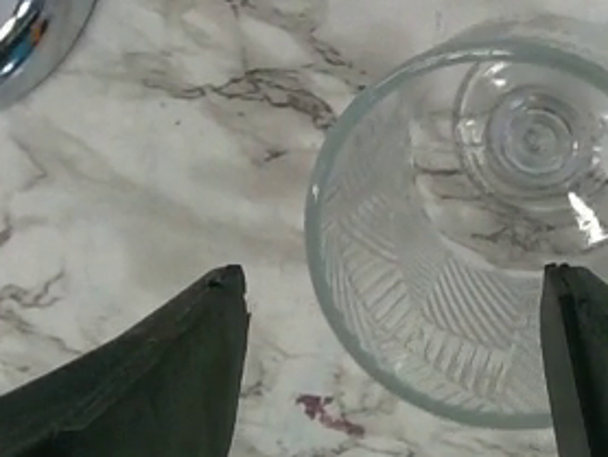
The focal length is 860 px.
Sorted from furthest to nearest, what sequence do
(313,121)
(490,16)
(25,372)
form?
(25,372) → (313,121) → (490,16)

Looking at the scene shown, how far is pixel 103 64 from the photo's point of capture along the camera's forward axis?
283mm

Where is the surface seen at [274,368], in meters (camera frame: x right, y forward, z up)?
(-0.009, 0.296, -0.047)

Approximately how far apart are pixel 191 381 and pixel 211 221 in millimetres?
170

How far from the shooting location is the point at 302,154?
27.0 centimetres

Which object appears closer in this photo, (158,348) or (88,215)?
(158,348)

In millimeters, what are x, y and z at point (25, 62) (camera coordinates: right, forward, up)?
(-86, 279, 52)

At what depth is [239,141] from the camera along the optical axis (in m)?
0.28

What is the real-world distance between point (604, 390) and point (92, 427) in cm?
5.9

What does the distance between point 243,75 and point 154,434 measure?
0.18 m

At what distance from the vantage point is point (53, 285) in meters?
0.32

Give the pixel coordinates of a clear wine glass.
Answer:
[506,217]

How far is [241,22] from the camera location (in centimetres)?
26.3

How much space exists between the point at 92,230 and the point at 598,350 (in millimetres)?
225

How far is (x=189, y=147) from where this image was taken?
0.28 meters

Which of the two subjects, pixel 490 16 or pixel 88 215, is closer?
pixel 490 16

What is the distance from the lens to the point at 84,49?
0.932 feet

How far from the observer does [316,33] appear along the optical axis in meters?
0.26
